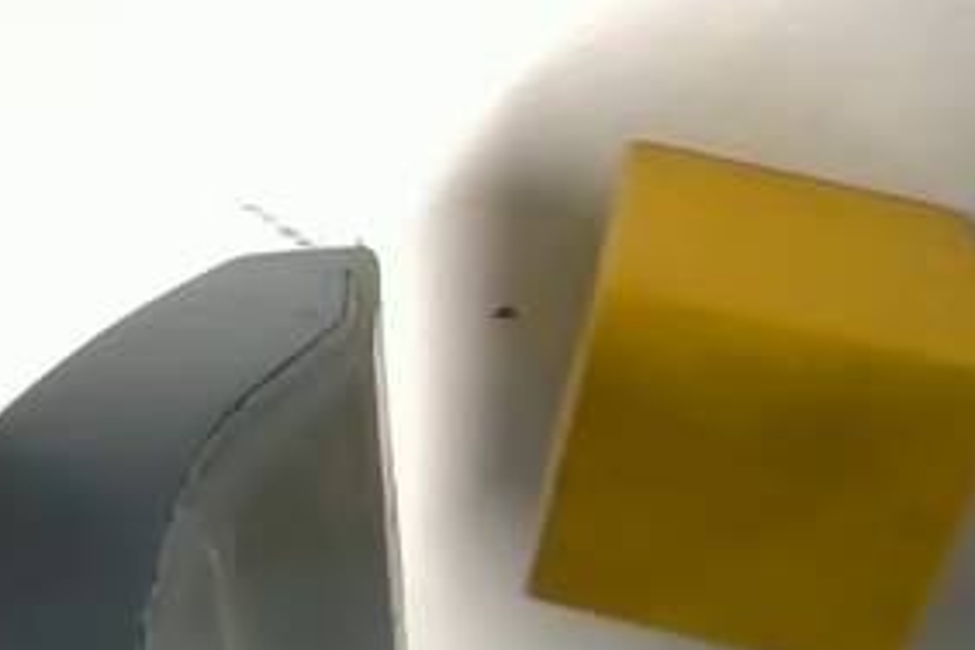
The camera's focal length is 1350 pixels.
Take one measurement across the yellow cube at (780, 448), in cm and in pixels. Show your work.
True size ~ 5.4 cm
Endpoints: (733, 649), (842, 184)
Size in the image = sqrt((842 - 733)**2 + (649 - 184)**2) = 478 px
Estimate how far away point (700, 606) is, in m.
0.144
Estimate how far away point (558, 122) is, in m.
0.163
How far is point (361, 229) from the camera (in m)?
0.176
